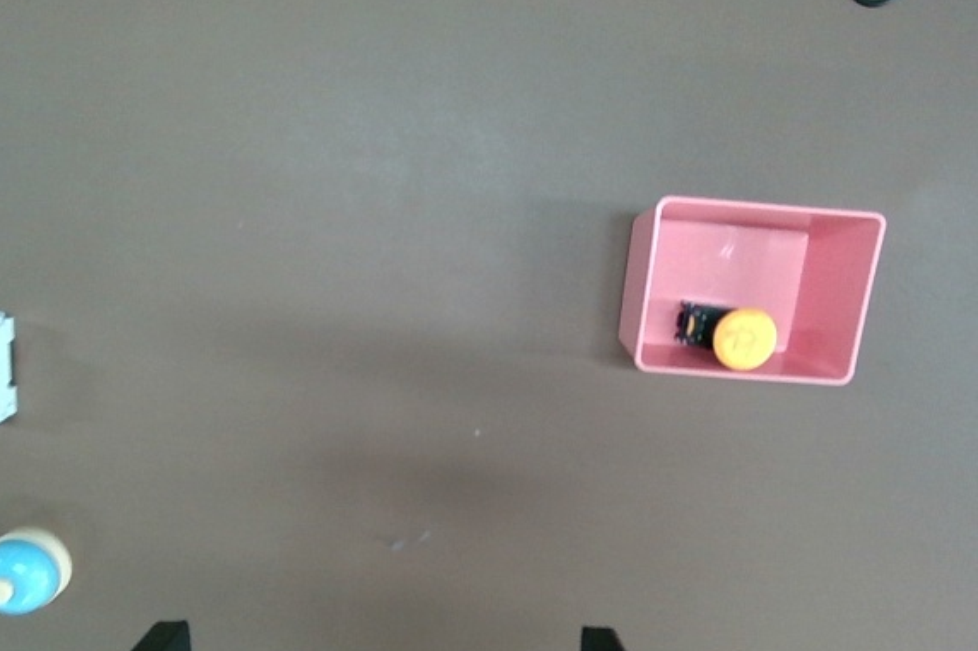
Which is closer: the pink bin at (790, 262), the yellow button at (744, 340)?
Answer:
the yellow button
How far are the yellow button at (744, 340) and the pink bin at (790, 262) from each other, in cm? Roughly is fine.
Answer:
~11 centimetres
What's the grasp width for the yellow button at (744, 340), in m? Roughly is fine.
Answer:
~0.04 metres
